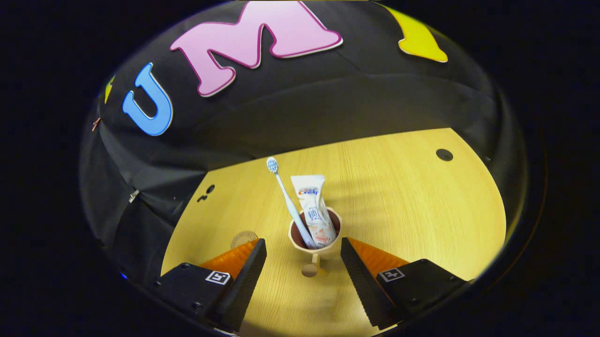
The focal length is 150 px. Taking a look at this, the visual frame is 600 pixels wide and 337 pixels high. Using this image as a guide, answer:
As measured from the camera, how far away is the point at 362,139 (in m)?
0.443

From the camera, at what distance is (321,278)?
19.5 cm

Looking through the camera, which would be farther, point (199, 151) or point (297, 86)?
point (199, 151)

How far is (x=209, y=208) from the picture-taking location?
477 mm

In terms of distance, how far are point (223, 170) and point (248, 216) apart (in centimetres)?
41.1

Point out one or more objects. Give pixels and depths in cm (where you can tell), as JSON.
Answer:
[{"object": "white toothbrush", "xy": [286, 199]}, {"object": "beige cup", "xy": [315, 244], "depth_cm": 18.1}, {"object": "wooden desktop", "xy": [398, 196], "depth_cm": 25.7}, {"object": "toothpaste tube", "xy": [313, 206], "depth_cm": 18.0}]

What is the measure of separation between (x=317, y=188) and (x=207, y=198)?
0.547 meters

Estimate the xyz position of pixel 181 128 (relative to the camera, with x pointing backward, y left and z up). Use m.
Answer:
(-0.383, 0.415, 0.177)

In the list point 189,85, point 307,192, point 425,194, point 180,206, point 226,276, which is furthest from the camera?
point 180,206

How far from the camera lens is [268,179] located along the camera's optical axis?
479mm

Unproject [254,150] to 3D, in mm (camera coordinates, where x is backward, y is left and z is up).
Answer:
(-523, 168, 91)

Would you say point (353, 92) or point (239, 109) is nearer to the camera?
point (353, 92)

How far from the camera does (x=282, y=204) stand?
1.213 ft

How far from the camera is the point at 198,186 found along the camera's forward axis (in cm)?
71.6

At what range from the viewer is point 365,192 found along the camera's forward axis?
301 millimetres

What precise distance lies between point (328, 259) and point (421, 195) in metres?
0.230

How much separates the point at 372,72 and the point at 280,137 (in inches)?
13.76

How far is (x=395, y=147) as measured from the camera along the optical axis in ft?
1.193
